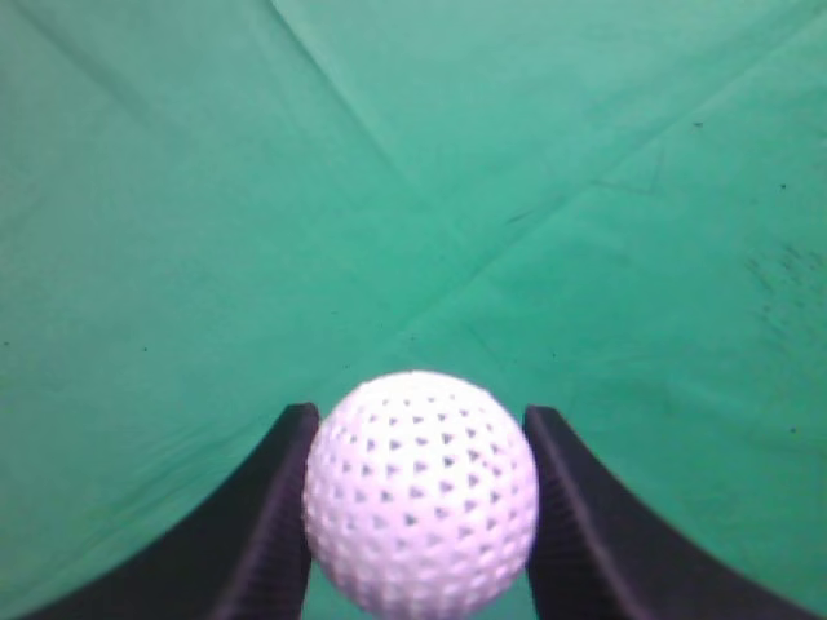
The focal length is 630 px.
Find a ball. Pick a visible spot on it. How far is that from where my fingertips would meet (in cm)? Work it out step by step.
Where the fingertips would meet: at (425, 455), depth: about 12.0 cm
Ball: at (420, 483), depth: about 9.2 cm
Ahead = object depth - fingertip depth = 9.2 - 12.0 = -2.8 cm
Right of the fingertips: about -0.1 cm
Down from the fingertips: about -0.3 cm
Distance = sqrt(ahead^2 + right^2 + down^2) = sqrt((-2.8)^2 + (-0.1)^2 + (-0.3)^2) = 2.8 cm
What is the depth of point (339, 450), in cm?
9.9
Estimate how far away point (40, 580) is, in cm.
31.1
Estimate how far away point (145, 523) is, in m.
0.313
